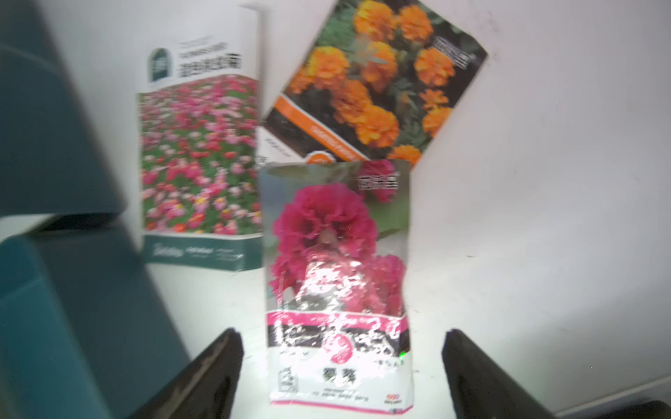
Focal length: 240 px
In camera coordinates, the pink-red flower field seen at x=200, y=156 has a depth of 174 millimeters.
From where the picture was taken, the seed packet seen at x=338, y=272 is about 174 millimeters away.
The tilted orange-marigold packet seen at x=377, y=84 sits 164 millimeters from the camera.
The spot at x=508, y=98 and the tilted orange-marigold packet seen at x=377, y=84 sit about 89 millimeters from each other.
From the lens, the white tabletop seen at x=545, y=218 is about 160 millimeters away.
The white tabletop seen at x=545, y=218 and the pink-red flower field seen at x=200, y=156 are 247 millimeters apart.
